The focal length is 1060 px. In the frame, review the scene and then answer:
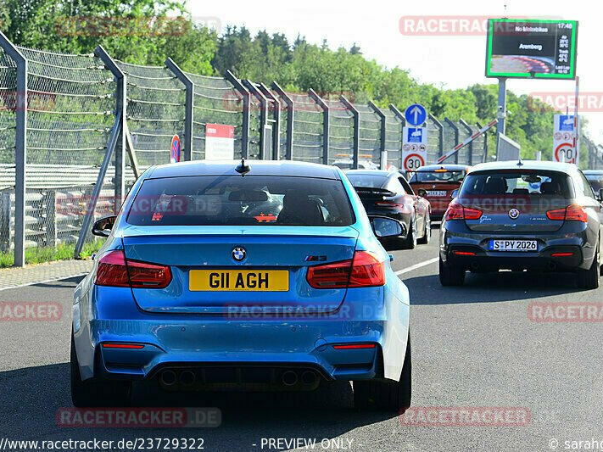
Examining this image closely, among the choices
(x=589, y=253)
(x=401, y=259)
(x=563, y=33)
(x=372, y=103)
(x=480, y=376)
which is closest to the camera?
(x=480, y=376)

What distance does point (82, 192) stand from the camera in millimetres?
16862

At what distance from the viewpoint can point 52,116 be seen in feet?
50.1

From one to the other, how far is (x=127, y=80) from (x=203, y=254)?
12.4 metres

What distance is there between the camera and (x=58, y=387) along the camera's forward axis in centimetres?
652

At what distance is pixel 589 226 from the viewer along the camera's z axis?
12.4m

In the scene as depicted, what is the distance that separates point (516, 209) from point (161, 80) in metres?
8.22

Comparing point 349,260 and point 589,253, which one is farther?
point 589,253

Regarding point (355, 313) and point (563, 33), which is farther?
point (563, 33)

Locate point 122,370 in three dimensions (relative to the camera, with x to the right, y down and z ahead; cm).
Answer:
(-89, 72, 528)

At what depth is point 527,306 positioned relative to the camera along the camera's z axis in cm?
1100

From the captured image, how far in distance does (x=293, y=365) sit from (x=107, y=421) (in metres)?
1.11

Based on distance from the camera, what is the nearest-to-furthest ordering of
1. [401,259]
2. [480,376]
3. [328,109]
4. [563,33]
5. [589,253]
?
[480,376] → [589,253] → [401,259] → [328,109] → [563,33]

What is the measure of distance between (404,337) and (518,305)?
18.5 feet

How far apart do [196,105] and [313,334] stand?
14.8 m

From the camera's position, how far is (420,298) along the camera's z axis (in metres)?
11.5

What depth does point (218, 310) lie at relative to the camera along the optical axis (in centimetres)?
521

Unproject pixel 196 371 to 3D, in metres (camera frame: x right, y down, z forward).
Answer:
(-0.52, 0.71, 5.23)

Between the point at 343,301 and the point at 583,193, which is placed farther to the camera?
the point at 583,193

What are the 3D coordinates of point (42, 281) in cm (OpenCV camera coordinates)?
(-305, 65, 1256)

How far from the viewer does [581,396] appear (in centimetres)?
642

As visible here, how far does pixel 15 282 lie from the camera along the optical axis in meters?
12.3

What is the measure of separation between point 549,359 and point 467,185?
209 inches
